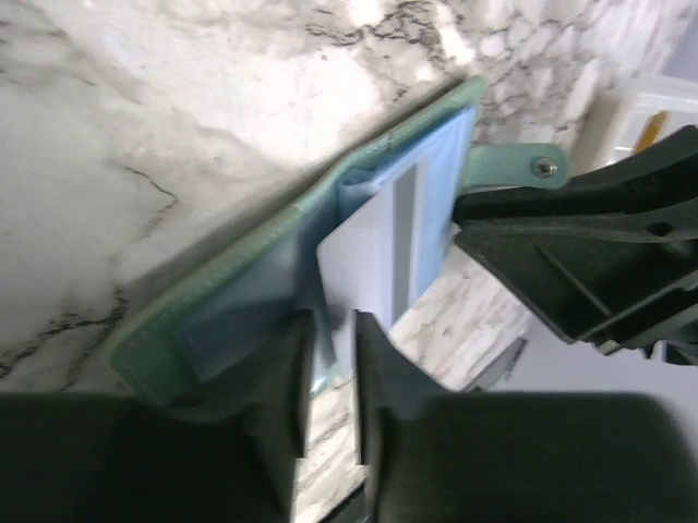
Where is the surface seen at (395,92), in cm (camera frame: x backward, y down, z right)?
(-13.8, -5.7, 1.4)

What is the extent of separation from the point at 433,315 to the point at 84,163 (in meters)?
0.240

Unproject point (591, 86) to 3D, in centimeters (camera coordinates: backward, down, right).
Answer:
(-32.5, -13.8, 18.3)

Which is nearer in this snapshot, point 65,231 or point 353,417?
point 65,231

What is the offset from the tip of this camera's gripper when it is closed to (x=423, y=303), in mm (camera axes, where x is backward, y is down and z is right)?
(-110, 3, 50)

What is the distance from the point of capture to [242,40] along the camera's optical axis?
89 mm

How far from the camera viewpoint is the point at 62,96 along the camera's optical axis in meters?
0.069

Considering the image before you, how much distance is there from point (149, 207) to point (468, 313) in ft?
1.007

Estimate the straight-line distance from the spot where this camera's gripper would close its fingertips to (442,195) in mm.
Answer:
74

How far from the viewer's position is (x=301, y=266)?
0.439 feet

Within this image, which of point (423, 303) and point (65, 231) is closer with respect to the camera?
point (65, 231)

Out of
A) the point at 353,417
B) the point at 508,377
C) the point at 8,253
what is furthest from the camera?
the point at 508,377

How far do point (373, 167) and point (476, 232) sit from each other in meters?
0.069

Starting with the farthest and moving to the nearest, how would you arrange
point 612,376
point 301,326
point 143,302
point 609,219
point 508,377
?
point 508,377 > point 612,376 > point 609,219 > point 301,326 > point 143,302

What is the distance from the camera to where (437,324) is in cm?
30.4

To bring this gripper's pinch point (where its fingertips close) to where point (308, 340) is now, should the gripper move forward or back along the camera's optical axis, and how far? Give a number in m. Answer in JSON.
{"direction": "back", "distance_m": 0.026}

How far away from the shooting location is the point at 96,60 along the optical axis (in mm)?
71

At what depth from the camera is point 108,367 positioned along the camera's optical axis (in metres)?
0.102

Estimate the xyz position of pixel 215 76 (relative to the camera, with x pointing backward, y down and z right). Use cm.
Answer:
(-8.8, -4.0, -2.9)

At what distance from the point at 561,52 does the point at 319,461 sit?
273 millimetres

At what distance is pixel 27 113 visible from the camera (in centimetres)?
6.7

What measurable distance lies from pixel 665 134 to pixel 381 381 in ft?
1.248

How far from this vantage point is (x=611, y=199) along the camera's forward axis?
203 millimetres

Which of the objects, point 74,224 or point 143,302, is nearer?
point 74,224

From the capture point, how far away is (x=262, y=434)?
6.4cm

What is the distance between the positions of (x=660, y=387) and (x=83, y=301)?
31.43 inches

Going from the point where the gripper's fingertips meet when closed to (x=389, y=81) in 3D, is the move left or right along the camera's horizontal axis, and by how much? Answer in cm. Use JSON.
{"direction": "right", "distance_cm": 1.8}
